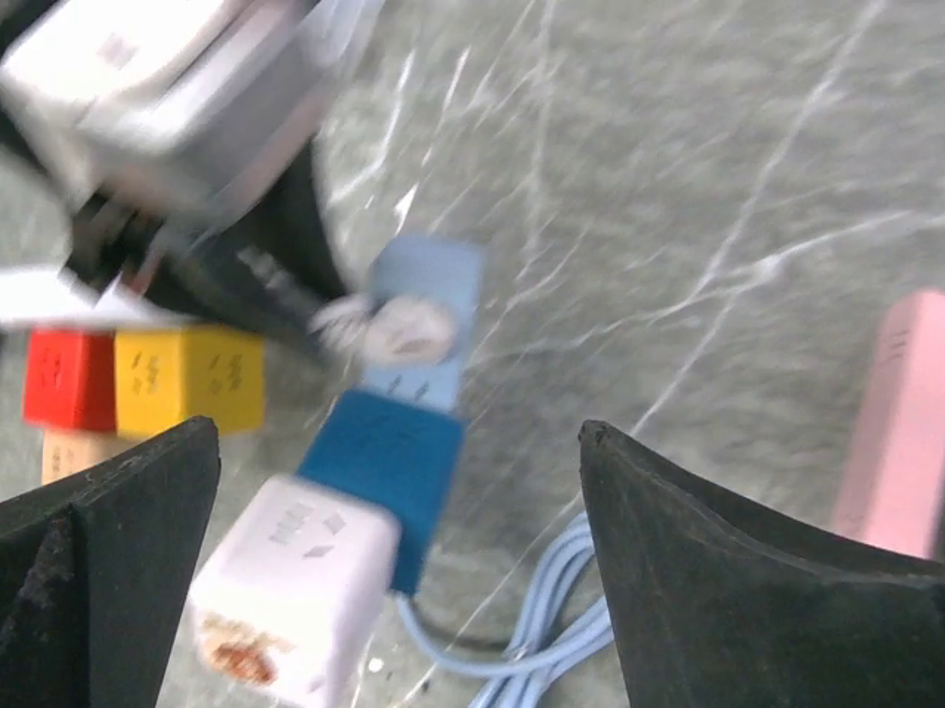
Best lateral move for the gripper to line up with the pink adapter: right.
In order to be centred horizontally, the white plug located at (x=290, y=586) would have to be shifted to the right.
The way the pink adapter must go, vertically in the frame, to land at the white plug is down.
